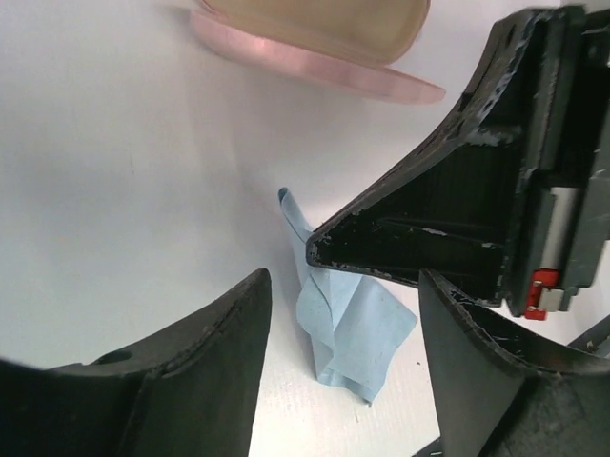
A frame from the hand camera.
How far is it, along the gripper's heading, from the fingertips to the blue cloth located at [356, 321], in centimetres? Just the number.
4
